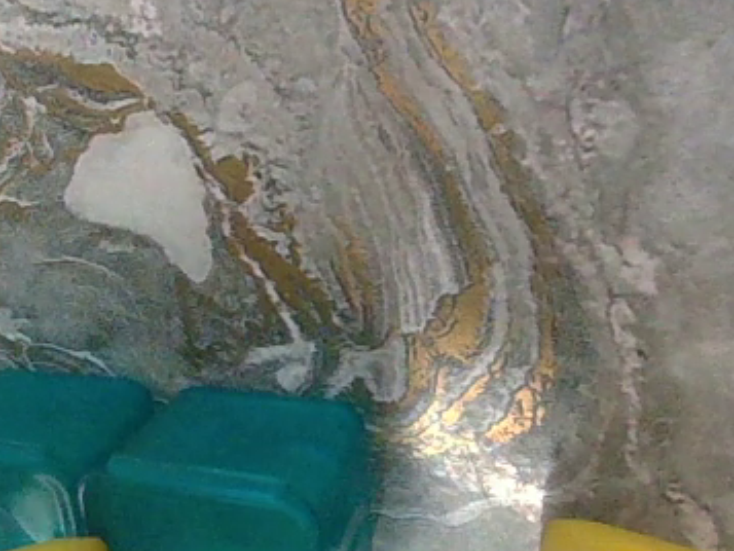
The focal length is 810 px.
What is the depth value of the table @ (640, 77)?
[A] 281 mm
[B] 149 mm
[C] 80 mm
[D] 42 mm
C
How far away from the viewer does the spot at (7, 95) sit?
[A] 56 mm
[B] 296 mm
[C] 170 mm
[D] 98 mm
D
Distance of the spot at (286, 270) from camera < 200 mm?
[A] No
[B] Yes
B
